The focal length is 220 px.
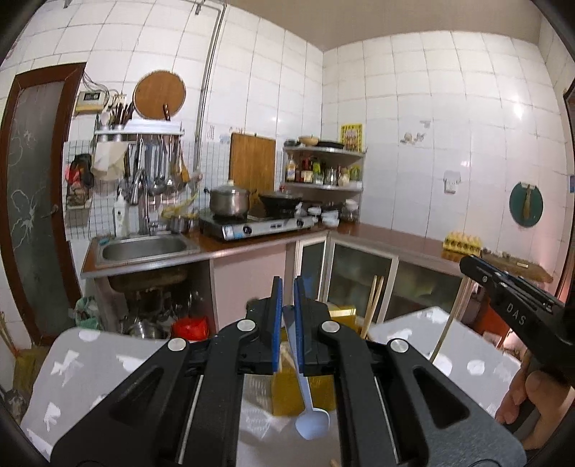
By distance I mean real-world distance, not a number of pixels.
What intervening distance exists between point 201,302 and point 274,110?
161.5 cm

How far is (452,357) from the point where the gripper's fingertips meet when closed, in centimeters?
51.4

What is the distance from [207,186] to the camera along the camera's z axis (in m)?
1.482

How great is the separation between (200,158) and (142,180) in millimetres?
473

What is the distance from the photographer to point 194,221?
139.9 centimetres

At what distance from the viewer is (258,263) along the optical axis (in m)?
1.270

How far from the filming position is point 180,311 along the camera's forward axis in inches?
49.55

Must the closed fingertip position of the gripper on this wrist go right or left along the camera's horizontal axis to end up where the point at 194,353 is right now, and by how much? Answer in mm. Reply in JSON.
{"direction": "left", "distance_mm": 32}

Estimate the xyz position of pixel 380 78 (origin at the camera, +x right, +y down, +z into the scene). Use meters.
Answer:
(0.882, -1.431, 1.616)

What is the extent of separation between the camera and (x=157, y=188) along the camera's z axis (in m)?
1.137

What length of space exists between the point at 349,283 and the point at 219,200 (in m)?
1.064

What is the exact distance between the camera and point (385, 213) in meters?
1.830

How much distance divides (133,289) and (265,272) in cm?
76.6

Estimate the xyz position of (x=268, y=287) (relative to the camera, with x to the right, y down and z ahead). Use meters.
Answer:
(-0.118, 0.374, 1.385)

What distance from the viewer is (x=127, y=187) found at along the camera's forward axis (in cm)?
105.4

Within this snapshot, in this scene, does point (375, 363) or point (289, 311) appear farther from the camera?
point (289, 311)

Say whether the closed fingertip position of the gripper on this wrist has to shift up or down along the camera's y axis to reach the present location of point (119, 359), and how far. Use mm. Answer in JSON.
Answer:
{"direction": "down", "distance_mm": 222}

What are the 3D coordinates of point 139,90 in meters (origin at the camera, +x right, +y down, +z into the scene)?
(-0.922, -0.862, 0.948)

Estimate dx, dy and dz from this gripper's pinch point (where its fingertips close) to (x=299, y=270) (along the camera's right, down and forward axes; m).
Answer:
(0.083, 0.240, 1.331)

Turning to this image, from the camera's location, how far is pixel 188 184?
4.450ft

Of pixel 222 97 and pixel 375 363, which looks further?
pixel 222 97

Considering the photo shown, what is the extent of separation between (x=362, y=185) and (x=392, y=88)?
999 mm

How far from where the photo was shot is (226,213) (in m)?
1.232

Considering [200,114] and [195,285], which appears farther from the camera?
[200,114]

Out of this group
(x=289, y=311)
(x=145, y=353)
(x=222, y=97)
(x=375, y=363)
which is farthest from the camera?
(x=222, y=97)

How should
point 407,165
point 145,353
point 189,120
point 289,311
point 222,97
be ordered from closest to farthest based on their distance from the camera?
point 289,311, point 145,353, point 189,120, point 222,97, point 407,165

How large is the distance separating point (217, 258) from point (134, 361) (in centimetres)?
76.2
